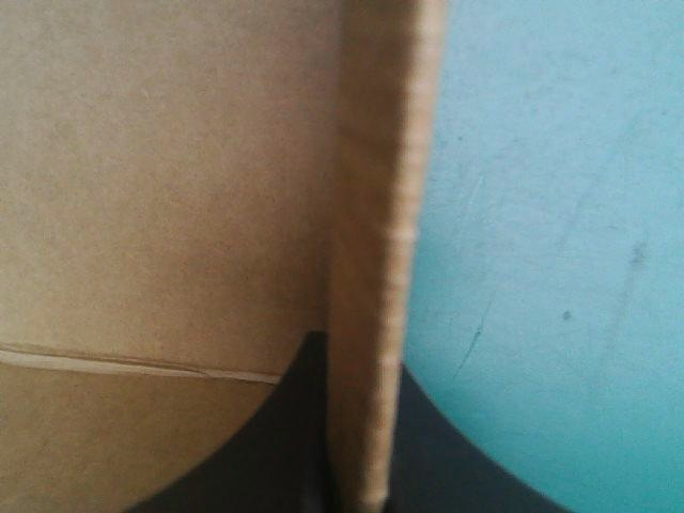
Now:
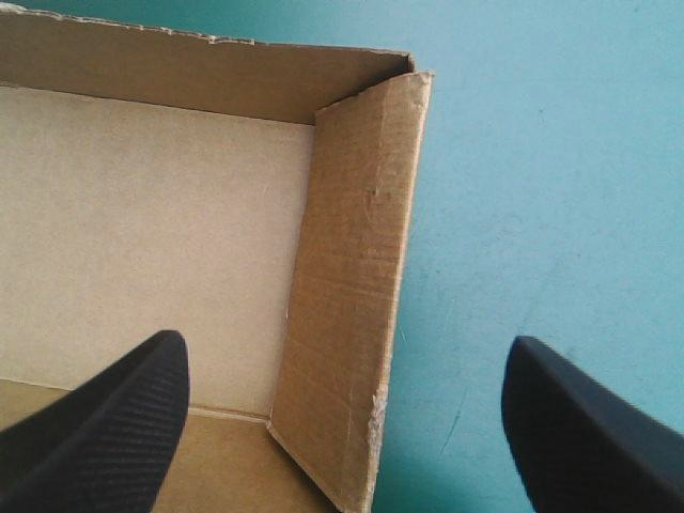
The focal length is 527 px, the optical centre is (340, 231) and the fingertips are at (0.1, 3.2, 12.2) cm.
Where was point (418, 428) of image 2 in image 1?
[425, 347]
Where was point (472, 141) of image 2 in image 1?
out of view
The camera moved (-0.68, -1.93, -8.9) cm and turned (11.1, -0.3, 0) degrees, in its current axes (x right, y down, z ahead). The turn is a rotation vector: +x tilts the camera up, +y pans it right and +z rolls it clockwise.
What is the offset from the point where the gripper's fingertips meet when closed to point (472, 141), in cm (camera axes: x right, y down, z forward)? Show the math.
Match in image 1: out of view, so can't triangulate
Estimated depth ≈ 31.5 cm
Right of the camera = (x − centre x) × depth ÷ focal length = (472 − 340) × 31.5 ÷ 527 = 7.9 cm
Down from the camera = (y − centre y) × depth ÷ focal length = (141 − 231) × 31.5 ÷ 527 = -5.4 cm
From the fingertips = (right, down, depth) − fingertips = (7.9, -5.4, 31.5) − (0.1, 3.2, 12.2) = (7.8, -8.6, 19.3) cm
Would closing now pinch that exact spot? no
